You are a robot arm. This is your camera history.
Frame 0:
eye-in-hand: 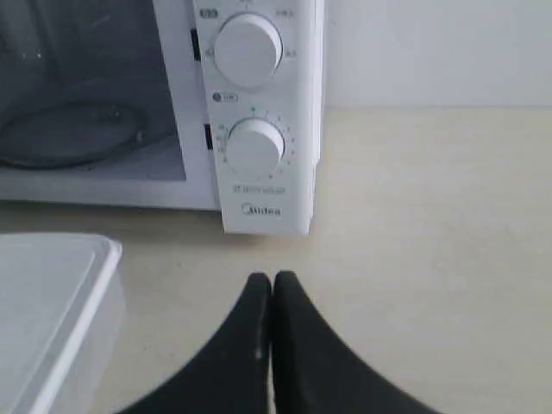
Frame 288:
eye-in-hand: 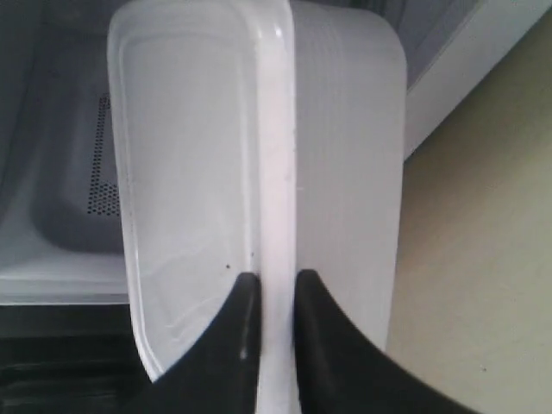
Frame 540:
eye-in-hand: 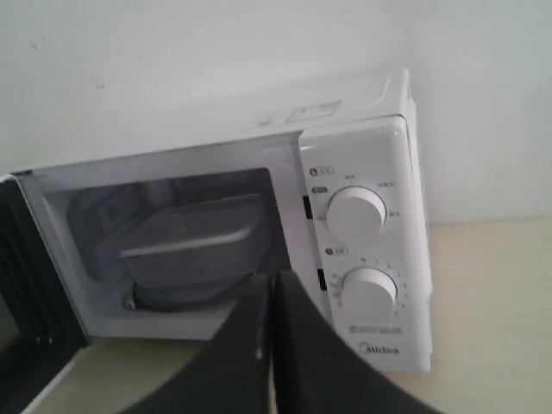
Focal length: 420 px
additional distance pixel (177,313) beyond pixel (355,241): 175mm
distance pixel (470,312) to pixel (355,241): 230mm
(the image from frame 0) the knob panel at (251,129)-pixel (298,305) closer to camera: pixel (298,305)
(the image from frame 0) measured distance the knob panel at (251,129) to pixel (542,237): 300mm
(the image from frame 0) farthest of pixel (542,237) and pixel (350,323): pixel (542,237)
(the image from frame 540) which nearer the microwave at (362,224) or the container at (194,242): the microwave
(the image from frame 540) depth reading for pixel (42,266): 504mm
